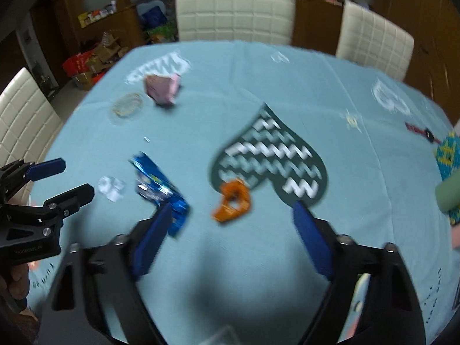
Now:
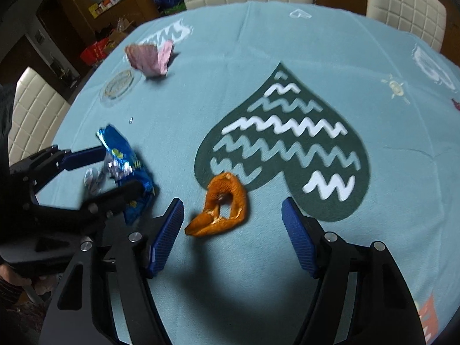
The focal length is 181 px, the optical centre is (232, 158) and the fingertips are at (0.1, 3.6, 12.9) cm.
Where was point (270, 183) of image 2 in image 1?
[262, 186]
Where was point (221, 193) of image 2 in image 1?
[233, 193]
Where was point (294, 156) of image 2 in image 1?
[277, 170]
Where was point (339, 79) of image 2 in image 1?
[306, 116]
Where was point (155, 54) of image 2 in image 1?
[170, 86]
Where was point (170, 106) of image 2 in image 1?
[182, 131]
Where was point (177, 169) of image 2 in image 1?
[194, 179]
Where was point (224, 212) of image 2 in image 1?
[234, 205]
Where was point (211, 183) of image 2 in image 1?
[226, 185]
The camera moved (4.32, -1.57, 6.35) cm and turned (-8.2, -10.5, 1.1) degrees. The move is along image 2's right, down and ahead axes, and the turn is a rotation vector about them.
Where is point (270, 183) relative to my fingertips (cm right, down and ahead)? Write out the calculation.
In image 1: (262, 186)
Lens distortion: small
With the camera's turn undone = (262, 186) rotated by (8.2, 10.5, -1.1) degrees = (297, 160)
Parallax in x = 297 − 270 = 27 px
Pixels from centre = 297 − 232 = 65 px
Depth = (focal length × move right − pixels from centre × move ahead) / parallax = (181 × 4.32 − 65 × 6.35) / 27 = (781.92 − 412.75) / 27 = 369.17 / 27 = 13.7 cm
Right of the camera ≈ 3.0 cm
Down from the camera ≈ 2.0 cm
Offset = (right, down, depth) − fingertips = (3.0, 2.0, 13.7) − (0.1, 3.6, 12.9) = (2.9, -1.6, 0.8) cm
Between the fingers? maybe
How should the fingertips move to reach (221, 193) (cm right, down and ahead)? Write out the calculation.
In image 1: (233, 193)
Lens distortion: small
With the camera's turn undone = (233, 193) rotated by (8.2, 10.5, -1.1) degrees = (267, 167)
Parallax in x = 267 − 221 = 46 px
Pixels from centre = 267 − 232 = 35 px
Depth = (focal length × move right − pixels from centre × move ahead) / parallax = (181 × 4.32 − 35 × 6.35) / 46 = (781.92 − 222.25) / 46 = 559.67 / 46 = 12.2 cm
Right of the camera = (x − centre x) × depth / focal length = (221 − 232) × 12.2 / 181 = -0.7 cm
Down from the camera = (y − centre y) × depth / focal length = (193 − 158) × 12.2 / 181 = 2.4 cm
Offset = (right, down, depth) − fingertips = (-0.7, 2.4, 12.2) − (0.1, 3.6, 12.9) = (-0.8, -1.2, -0.7) cm
Between the fingers? maybe
